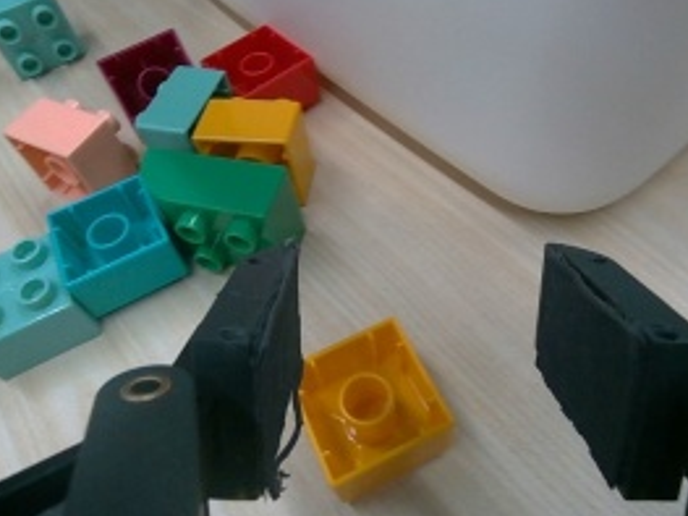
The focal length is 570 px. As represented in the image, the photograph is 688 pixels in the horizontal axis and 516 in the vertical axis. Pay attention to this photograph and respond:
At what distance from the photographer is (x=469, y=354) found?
0.530ft

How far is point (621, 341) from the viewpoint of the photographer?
0.233ft

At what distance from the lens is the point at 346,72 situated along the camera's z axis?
200mm

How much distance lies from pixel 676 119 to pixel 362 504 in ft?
0.435

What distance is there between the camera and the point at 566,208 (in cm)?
16.8

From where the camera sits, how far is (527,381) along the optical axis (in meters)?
0.155

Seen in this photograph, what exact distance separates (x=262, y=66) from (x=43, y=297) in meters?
0.116

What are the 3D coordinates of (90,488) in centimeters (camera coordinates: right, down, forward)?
(-2.3, 2.1, 5.4)

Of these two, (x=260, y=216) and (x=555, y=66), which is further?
(x=260, y=216)

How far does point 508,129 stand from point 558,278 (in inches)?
3.07

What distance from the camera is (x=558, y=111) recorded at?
0.140m

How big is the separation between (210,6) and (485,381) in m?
0.225

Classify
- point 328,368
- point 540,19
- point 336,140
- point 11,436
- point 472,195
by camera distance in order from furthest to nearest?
point 336,140 > point 472,195 > point 11,436 > point 328,368 > point 540,19

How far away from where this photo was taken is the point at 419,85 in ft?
0.562

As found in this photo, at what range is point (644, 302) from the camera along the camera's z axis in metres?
0.075

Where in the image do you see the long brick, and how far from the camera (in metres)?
(221, 202), 0.163 metres

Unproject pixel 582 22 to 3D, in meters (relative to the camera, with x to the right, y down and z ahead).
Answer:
(0.052, -0.051, 0.119)

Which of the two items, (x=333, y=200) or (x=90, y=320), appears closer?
(x=90, y=320)
